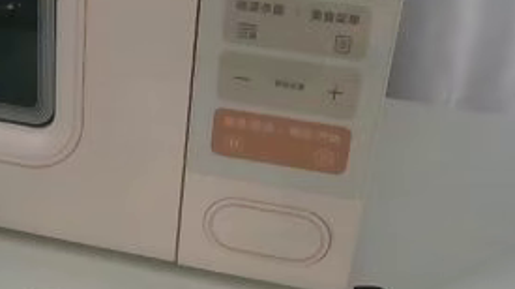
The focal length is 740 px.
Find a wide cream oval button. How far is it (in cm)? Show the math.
Pixel: (264, 228)
Edges: (205, 220), (330, 241)
Apparent size = sqrt((330 - 205)^2 + (241 - 220)^2) = 127 px
True size ≈ 5.7 cm
Depth = focal length * true size / apparent size = 740 * 5.7 / 127 = 33.2 cm
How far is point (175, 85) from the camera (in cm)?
32.0
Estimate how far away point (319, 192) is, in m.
0.323
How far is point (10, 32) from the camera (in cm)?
33.6
